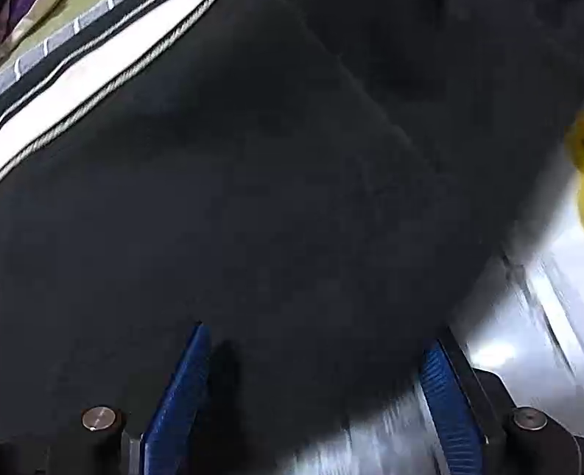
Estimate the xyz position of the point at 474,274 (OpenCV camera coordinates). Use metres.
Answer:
(0.047, 0.010, 0.111)

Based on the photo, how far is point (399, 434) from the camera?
0.107 metres

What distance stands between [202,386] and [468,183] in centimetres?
8.6

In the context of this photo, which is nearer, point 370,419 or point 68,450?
point 68,450

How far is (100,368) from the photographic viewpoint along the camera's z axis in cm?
12.9

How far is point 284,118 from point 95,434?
0.356 feet

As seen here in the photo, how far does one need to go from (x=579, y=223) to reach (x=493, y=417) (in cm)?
7.2

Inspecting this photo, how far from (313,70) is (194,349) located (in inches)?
3.80

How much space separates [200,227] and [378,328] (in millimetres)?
61

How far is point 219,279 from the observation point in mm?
128

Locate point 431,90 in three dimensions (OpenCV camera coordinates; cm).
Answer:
(4.1, -4.4, 12.6)

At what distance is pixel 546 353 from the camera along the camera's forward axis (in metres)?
0.101

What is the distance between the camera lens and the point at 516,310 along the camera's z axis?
111 mm

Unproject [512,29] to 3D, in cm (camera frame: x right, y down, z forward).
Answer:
(6.8, -6.5, 11.9)

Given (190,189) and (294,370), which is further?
(190,189)

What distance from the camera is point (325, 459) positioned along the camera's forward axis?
0.364ft

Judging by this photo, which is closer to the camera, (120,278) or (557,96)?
(557,96)

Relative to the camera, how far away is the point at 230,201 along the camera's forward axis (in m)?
0.138

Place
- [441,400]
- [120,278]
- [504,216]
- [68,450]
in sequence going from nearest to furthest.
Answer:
1. [68,450]
2. [441,400]
3. [504,216]
4. [120,278]

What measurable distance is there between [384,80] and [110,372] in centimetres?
12.3

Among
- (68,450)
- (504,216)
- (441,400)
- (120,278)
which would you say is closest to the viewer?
(68,450)

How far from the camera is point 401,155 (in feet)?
0.404

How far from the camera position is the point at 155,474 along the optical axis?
6.9 centimetres
